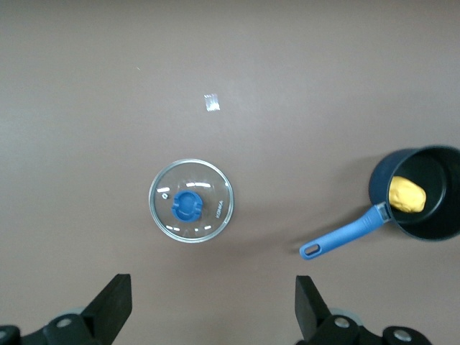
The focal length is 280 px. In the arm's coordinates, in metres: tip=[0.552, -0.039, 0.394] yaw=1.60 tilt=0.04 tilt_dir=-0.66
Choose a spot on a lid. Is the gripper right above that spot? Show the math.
Lid: at (191, 209)
Where the gripper would land: (233, 181)
Error right in the image ~ -0.078 m
Error up in the image ~ -0.045 m
Image right, in the arm's axes = (cos(yaw), sin(yaw)) = (cos(1.60), sin(1.60)) = (-0.029, 1.000)
Image up, in the arm's axes = (-sin(yaw), cos(yaw)) = (-1.000, -0.029)
Move = error right * image right + error up * image up = -0.078 * (-0.029, 1.000) + (-0.045) * (-1.000, -0.029) = (0.047, -0.077) m
Target = tip + move = (0.552, -0.039) + (0.047, -0.077) = (0.599, -0.116) m
Length of the move = sqrt(0.047**2 + (-0.077)**2) = 0.090 m
Lined up (within 0.02 m)? 0.090 >= 0.02, so no
